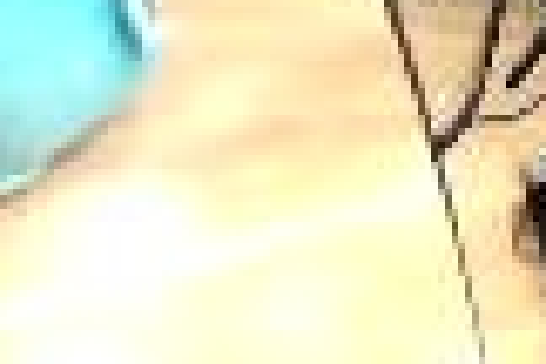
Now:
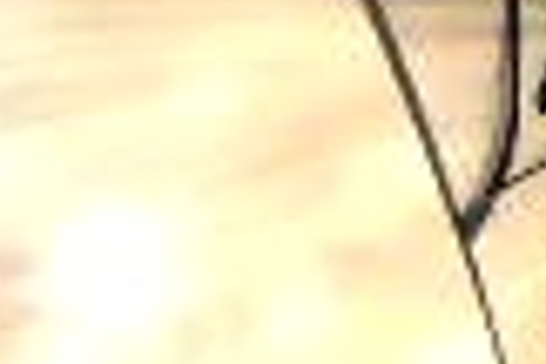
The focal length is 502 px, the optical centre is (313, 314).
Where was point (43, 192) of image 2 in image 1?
[209, 48]
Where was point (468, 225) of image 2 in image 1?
[440, 144]
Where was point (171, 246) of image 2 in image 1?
[265, 88]
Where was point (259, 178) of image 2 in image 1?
[312, 70]
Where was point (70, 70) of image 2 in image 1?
out of view
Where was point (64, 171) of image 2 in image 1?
[219, 42]
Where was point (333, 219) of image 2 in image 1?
[349, 100]
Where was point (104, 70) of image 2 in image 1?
[241, 1]
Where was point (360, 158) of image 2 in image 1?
[368, 74]
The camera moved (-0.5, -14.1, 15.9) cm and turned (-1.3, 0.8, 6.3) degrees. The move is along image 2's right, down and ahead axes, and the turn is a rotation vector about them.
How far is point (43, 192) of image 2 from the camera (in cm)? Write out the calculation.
Match in image 1: (209, 48)
Lens distortion: too large to triangulate
Depth ≈ 15.9 cm
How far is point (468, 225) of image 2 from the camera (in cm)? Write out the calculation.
Match in image 1: (440, 144)
Lens distortion: too large to triangulate
Depth ≈ 35.0 cm
